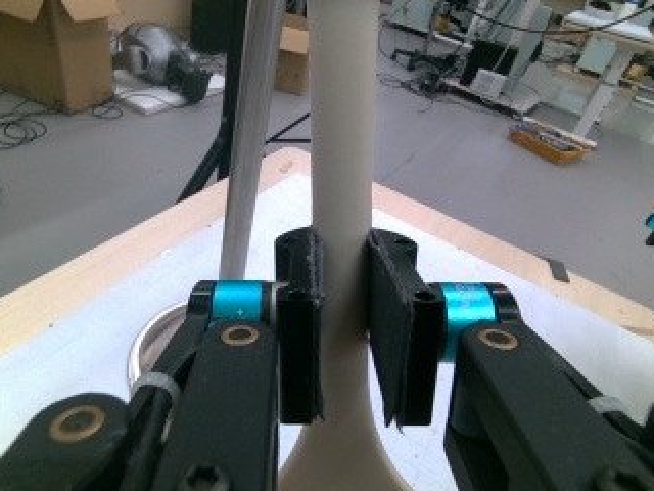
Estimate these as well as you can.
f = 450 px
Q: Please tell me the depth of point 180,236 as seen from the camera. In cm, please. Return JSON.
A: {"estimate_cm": 50.1}
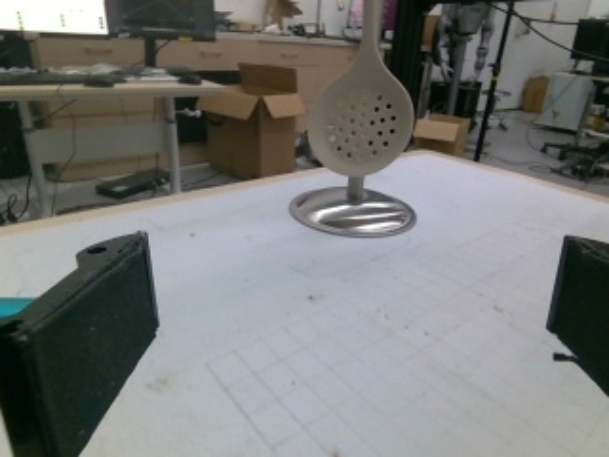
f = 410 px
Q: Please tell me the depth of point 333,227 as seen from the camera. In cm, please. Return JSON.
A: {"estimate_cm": 43.6}
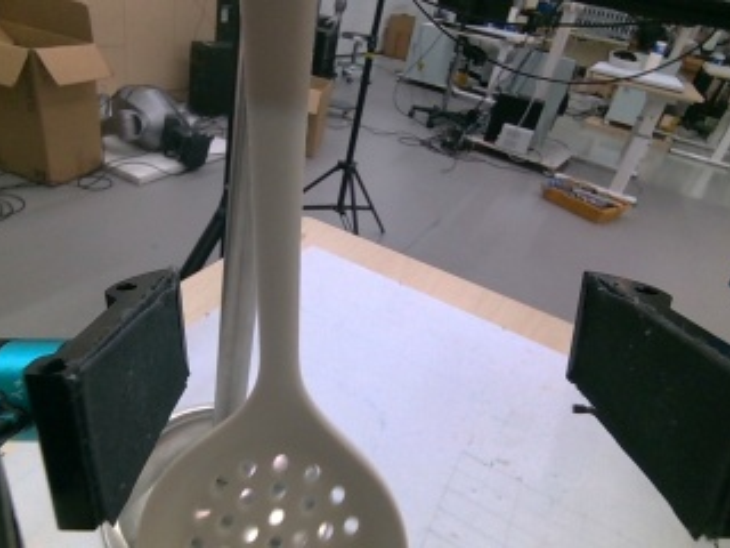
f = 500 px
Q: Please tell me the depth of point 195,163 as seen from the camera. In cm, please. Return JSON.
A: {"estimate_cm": 225.5}
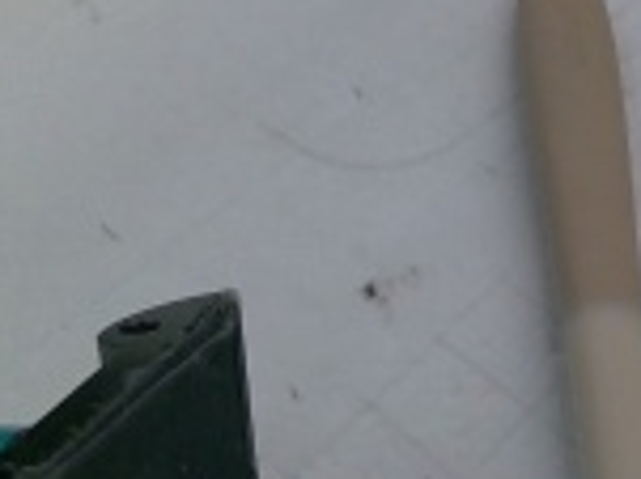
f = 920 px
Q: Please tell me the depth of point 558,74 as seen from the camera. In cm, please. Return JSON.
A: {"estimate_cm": 20.6}
